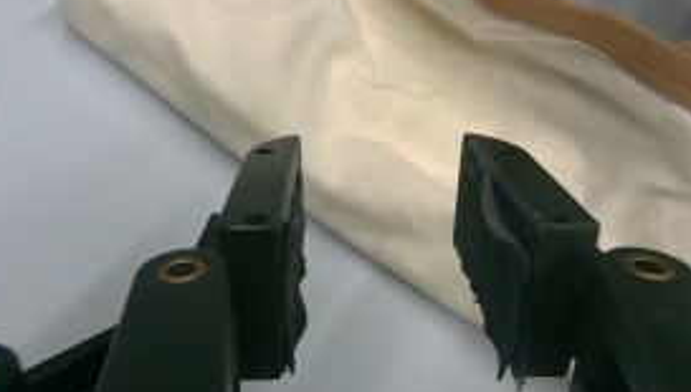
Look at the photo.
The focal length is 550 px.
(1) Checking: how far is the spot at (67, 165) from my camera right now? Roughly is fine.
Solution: Roughly 150 mm
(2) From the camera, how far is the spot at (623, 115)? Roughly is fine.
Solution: Roughly 165 mm
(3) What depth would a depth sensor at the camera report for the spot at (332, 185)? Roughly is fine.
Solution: Roughly 153 mm
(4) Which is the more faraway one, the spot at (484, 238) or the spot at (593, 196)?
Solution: The spot at (593, 196)
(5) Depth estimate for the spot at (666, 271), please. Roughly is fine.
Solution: Roughly 74 mm
